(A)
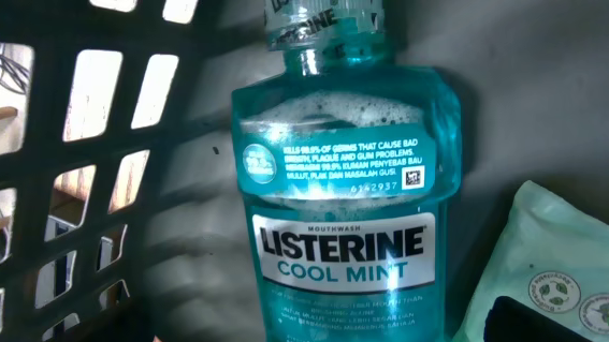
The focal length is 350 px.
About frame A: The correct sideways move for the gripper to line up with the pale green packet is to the right.
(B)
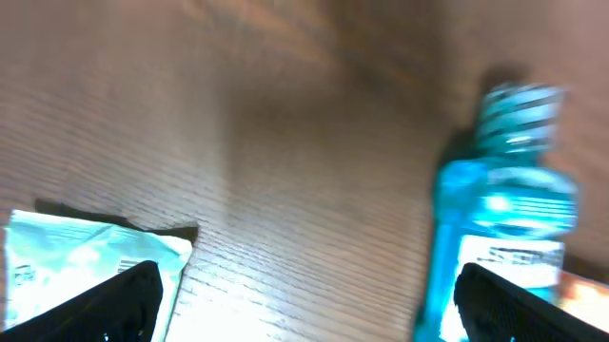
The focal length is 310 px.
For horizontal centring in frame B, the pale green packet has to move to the right.
